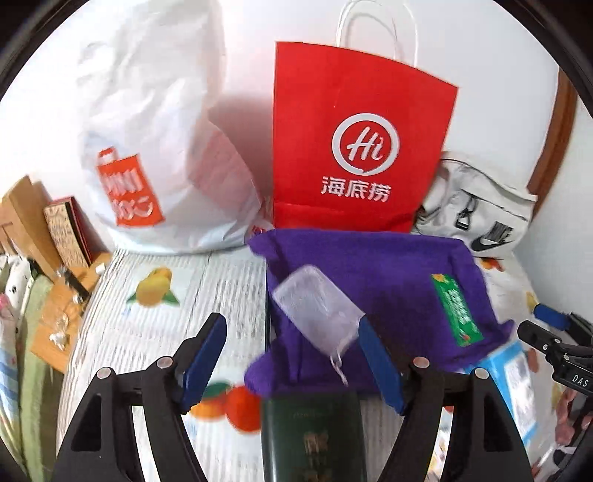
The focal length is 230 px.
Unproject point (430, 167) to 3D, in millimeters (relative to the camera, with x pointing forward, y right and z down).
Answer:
(253, 189, -124)

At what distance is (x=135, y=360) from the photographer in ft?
0.648

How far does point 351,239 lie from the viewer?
1.015 feet

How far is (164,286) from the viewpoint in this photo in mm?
267

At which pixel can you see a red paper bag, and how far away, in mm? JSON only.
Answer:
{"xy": [356, 148], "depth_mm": 246}

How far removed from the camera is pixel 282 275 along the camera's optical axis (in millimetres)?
265

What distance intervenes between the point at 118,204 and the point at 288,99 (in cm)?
22.8

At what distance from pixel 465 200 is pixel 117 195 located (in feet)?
1.637

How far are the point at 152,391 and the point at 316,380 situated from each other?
18.4 centimetres

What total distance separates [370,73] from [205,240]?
0.282m

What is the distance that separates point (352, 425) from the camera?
13.4cm

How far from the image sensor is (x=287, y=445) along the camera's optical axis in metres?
0.122

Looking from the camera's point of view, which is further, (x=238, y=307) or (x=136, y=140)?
(x=238, y=307)

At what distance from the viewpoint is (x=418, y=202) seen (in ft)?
0.980

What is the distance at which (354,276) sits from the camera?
0.986ft

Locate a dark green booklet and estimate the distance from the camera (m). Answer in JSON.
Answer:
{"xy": [311, 434], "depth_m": 0.128}

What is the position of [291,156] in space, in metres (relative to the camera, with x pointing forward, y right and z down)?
(0.262, -0.002, -0.125)

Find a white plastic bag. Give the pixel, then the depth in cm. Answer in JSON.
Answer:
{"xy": [148, 148], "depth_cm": 15.9}

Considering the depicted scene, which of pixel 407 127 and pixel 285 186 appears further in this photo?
pixel 285 186

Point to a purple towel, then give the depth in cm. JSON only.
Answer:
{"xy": [371, 274], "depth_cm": 30.4}

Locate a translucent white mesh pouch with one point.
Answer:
(315, 308)

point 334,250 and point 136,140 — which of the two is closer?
point 136,140

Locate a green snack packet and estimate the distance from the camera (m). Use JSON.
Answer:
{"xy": [456, 310], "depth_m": 0.266}
